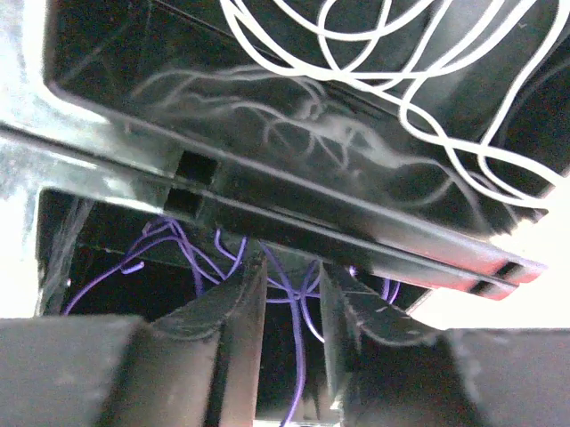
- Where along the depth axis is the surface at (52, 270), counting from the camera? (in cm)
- about 8.8 cm
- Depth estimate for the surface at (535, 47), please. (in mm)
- about 135 mm
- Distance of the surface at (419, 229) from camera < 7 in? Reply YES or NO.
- YES
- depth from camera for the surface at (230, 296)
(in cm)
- about 9.3 cm
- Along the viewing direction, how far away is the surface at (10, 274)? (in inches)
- about 3.1 in
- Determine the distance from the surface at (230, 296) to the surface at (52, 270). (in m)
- about 0.046 m
